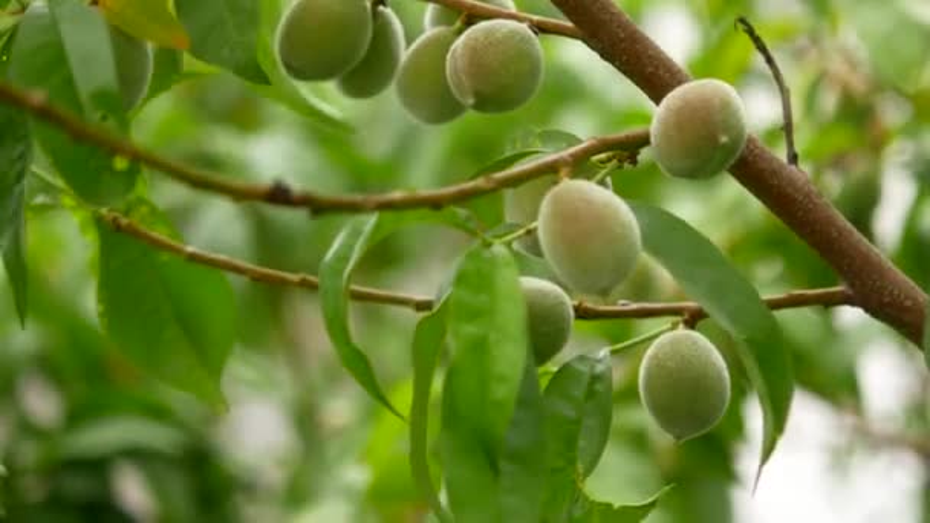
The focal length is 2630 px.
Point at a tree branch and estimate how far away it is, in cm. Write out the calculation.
Location: (424, 302)
Opposite edges: (100, 216), (846, 302)
Span in the image = sqrt((846 - 100)^2 + (302 - 216)^2) = 751 px
Physical span ≈ 26.2 cm
Depth = focal length * physical span / span in the image = 2630 * 26.2 / 751 = 91.8 cm
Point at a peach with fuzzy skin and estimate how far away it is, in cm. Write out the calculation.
Location: (588, 236)
Opposite edges: (562, 182), (615, 288)
Span in the image = sqrt((615 - 562)^2 + (288 - 182)^2) = 119 px
Physical span ≈ 3.6 cm
Depth = focal length * physical span / span in the image = 2630 * 3.6 / 119 = 79.6 cm
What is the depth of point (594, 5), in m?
0.863
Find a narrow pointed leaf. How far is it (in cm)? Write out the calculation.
Location: (727, 311)
Opposite edges: (641, 204), (788, 409)
Span in the image = sqrt((788 - 641)^2 + (409 - 204)^2) = 252 px
Physical span ≈ 8.0 cm
Depth = focal length * physical span / span in the image = 2630 * 8.0 / 252 = 83.5 cm
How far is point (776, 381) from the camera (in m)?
0.844
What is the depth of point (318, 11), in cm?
88.5
